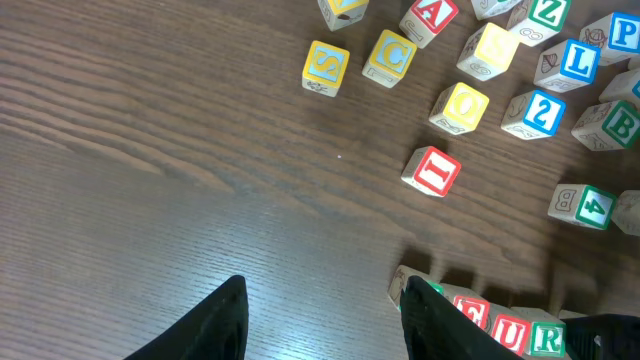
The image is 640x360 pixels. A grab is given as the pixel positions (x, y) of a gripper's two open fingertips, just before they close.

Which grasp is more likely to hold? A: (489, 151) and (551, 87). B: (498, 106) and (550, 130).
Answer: B

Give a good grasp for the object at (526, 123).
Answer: [[510, 73], [530, 164]]

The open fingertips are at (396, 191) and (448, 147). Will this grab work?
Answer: Yes

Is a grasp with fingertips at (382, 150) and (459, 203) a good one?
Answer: Yes

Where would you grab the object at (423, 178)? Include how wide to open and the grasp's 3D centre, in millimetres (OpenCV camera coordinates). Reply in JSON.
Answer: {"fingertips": [[419, 202], [435, 142]], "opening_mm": 53, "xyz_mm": [89, -7, 275]}

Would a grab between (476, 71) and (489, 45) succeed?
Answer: No

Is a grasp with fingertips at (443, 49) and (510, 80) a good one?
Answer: Yes

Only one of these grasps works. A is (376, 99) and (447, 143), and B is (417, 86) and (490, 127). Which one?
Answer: B

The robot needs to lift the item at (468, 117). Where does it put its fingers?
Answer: [[416, 90], [487, 130]]

